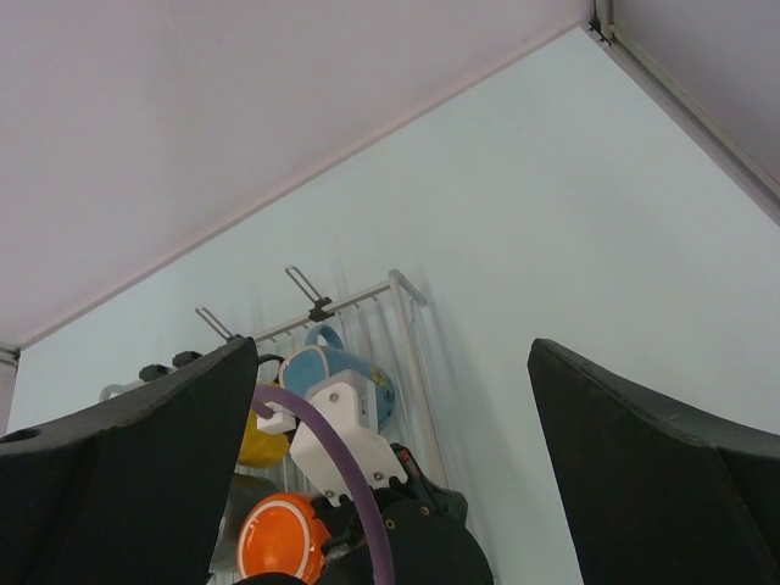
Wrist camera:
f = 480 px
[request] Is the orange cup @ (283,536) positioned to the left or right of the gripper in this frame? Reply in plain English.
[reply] That's left.
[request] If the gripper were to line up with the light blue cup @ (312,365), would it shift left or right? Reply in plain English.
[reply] Going by the photo, left.
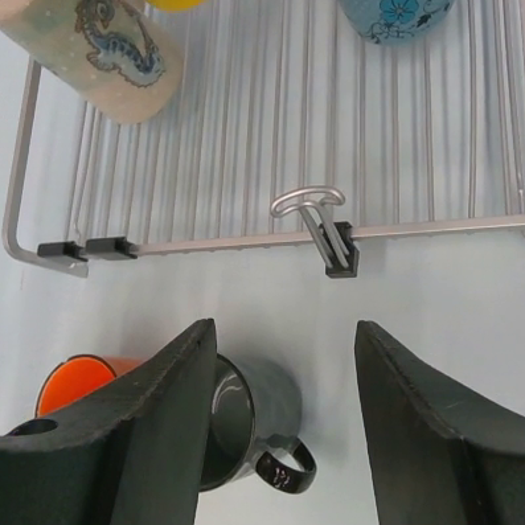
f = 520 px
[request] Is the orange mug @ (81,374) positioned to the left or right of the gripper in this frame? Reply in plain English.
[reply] That's left.
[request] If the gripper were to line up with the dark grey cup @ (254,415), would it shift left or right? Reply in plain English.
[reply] Going by the photo, left.
